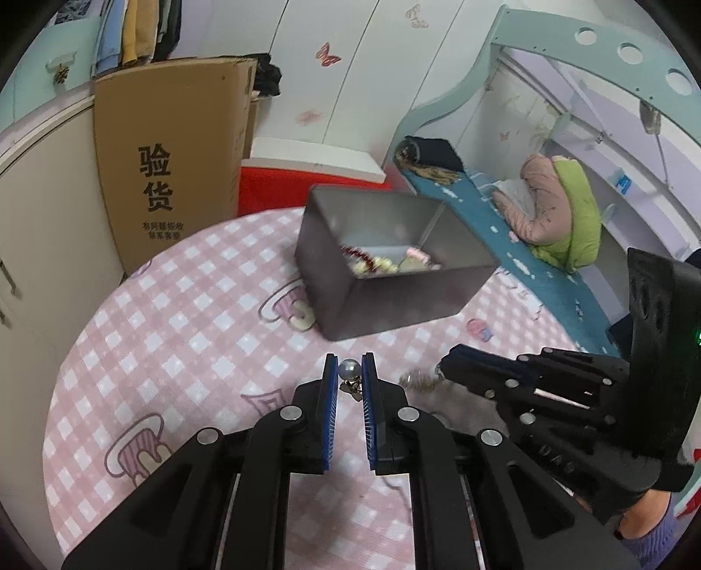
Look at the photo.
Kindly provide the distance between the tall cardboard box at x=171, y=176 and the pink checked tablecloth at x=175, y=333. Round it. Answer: about 27 inches
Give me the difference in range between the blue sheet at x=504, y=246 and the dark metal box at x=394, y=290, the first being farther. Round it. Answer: about 37 inches
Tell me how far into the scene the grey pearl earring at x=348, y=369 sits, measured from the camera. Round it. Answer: about 5 inches
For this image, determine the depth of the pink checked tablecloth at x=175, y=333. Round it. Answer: about 6 inches
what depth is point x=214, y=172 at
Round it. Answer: about 25 inches
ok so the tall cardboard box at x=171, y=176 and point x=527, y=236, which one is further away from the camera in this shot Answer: point x=527, y=236
